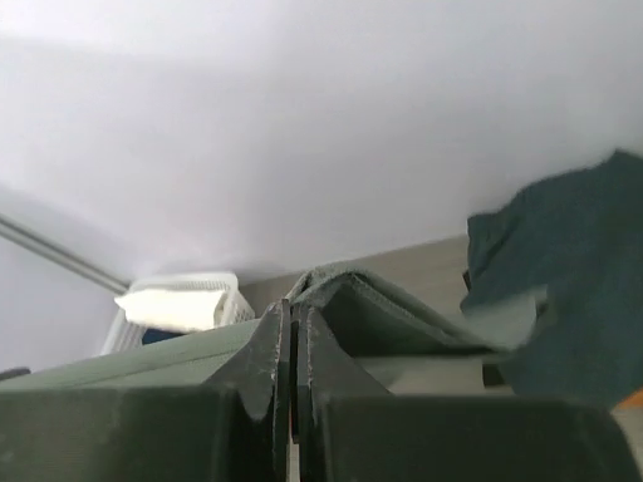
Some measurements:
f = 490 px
### How far does the surface at column 396, row 335 lie from the point of view of this shot?
A: 257 mm B: 86 mm C: 178 mm D: 124 mm
C

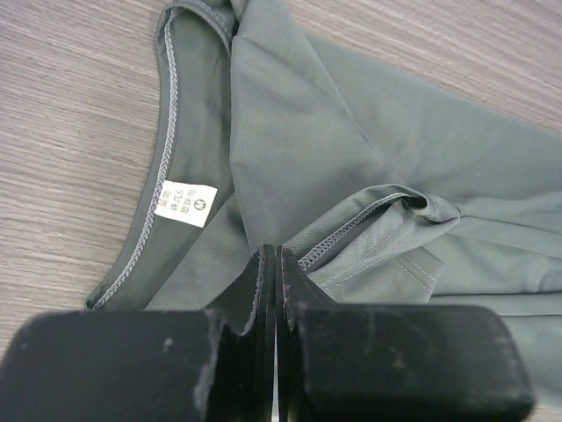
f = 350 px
### How far does the surface at column 247, row 191 lie from the point of view of this shot?
A: 206 mm B: 146 mm
A

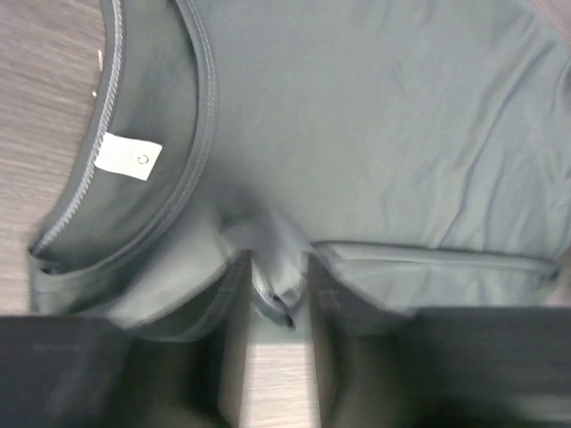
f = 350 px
### How far does the surface at column 141, row 135 lie from the point of view of this shot?
A: 208 mm B: 135 mm C: 319 mm D: 88 mm
A

